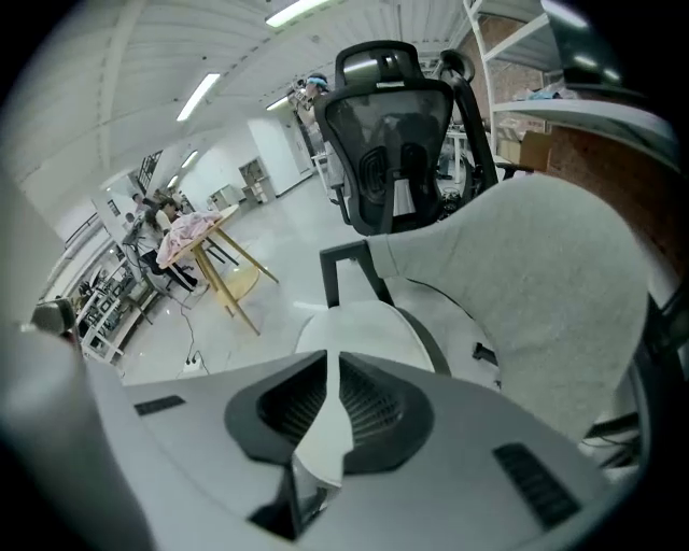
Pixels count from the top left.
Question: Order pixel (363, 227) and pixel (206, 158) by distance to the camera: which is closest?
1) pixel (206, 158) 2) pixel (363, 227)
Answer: 2) pixel (363, 227)

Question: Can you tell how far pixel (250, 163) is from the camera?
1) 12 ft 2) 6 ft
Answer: 1) 12 ft

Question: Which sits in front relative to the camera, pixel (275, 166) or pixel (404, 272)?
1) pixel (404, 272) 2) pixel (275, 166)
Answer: 1) pixel (404, 272)

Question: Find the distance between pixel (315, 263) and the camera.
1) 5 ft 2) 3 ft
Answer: 1) 5 ft

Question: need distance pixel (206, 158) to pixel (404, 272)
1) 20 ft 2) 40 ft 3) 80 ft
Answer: 1) 20 ft

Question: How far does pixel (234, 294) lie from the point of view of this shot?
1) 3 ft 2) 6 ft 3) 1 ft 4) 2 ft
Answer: 1) 3 ft

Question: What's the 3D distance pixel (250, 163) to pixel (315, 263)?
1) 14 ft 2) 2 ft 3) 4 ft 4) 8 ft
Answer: 1) 14 ft

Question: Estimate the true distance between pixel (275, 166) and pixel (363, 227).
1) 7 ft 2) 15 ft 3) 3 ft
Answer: 2) 15 ft

